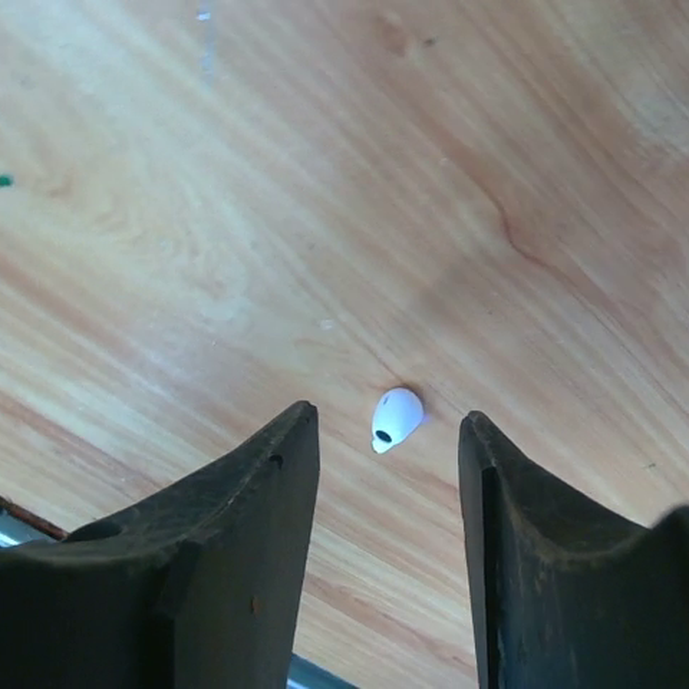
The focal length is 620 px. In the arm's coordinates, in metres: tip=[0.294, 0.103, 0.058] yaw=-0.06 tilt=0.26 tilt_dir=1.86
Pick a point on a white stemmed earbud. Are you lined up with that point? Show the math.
White stemmed earbud: pixel (398, 416)
Where the gripper would land: (405, 317)
Offset right in the image ≈ -0.002 m
Offset up in the image ≈ -0.031 m
Image right, in the arm's axes = (cos(yaw), sin(yaw)) = (cos(-0.06), sin(-0.06)) = (0.998, -0.060)
Image up, in the arm's axes = (-sin(yaw), cos(yaw)) = (0.060, 0.998)
Move = offset right × image right + offset up × image up = -0.002 × (0.998, -0.060) + (-0.031) × (0.060, 0.998) = (-0.004, -0.031) m
Goal = tip + move = (0.294, 0.103) + (-0.004, -0.031) = (0.290, 0.072) m
Length of the move = √((-0.004)² + (-0.031)²) = 0.031 m
Lined up (within 0.02 m)? 0.031 ≥ 0.02, so no
